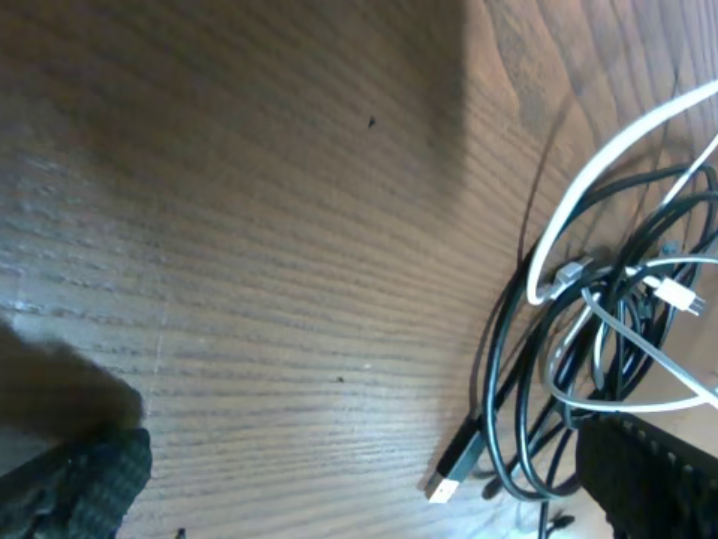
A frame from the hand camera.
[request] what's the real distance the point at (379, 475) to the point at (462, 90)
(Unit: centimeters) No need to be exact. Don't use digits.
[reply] Thirteen centimetres.
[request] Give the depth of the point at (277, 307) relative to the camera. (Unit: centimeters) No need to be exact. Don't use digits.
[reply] Eleven centimetres.
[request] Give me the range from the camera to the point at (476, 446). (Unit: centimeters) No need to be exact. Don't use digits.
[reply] Twenty-two centimetres.
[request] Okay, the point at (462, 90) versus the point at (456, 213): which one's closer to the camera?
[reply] The point at (462, 90).
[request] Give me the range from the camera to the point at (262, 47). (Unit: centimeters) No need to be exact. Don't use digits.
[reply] Eight centimetres.
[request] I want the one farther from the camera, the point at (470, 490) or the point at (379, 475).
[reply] The point at (470, 490).
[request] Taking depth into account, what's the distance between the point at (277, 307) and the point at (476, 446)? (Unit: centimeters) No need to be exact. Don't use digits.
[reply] Fifteen centimetres.
